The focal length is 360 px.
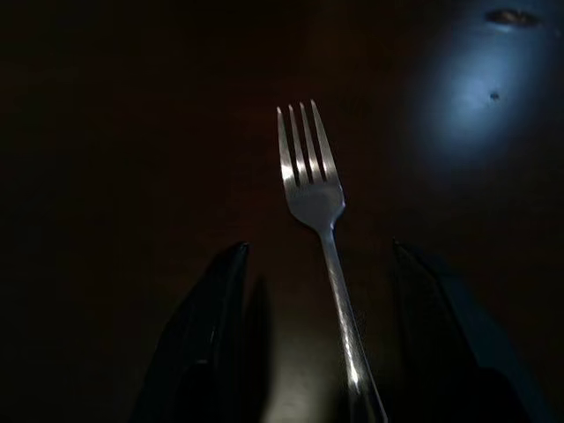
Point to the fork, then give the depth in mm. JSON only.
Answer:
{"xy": [313, 189], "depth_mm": 150}

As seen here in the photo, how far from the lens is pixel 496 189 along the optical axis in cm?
15.0

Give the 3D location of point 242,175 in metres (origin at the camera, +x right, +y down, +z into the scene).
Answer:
(-0.016, -0.013, 0.154)

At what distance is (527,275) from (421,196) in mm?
50

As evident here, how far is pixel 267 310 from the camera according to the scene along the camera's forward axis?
0.120 metres

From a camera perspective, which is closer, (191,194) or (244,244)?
(244,244)

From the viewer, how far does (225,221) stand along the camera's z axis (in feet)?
0.462

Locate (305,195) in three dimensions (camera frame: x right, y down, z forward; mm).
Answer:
(10, -5, 148)

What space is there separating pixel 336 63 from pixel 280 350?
147 mm

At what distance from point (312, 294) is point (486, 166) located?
0.102 metres

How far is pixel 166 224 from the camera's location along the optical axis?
0.453 feet

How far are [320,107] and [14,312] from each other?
14.4 cm

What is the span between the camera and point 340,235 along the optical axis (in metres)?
0.136

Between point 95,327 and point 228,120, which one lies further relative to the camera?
point 228,120

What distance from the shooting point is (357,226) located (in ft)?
0.438

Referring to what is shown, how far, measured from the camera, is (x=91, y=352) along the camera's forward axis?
117mm

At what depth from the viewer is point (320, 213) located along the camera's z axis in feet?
0.480
